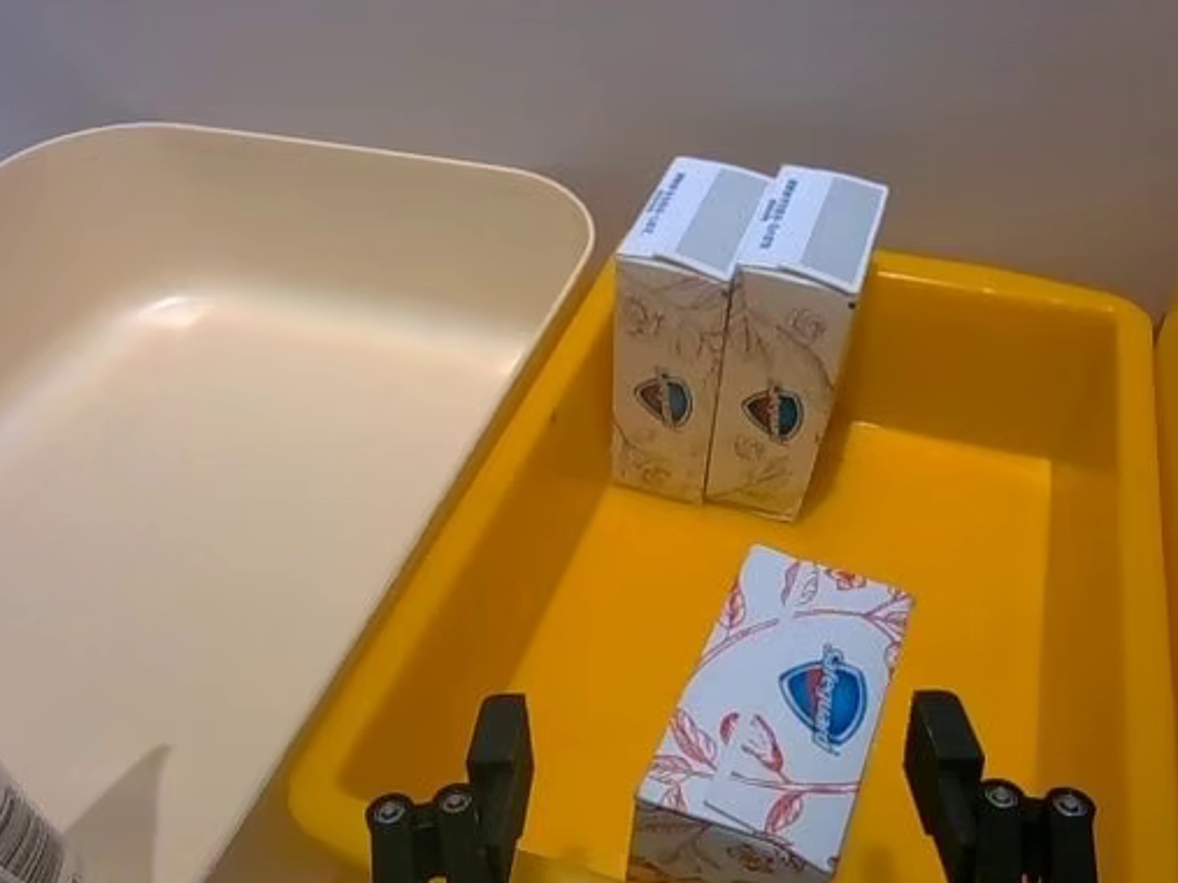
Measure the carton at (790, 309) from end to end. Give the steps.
Actual span: about 11.1 cm
Edge pixels: (741, 505), (825, 172)
Span in pixels = sqrt((825 - 741)^2 + (505 - 172)^2) = 343 px
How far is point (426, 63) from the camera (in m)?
0.323
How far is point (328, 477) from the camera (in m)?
0.348
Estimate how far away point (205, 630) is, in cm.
30.3
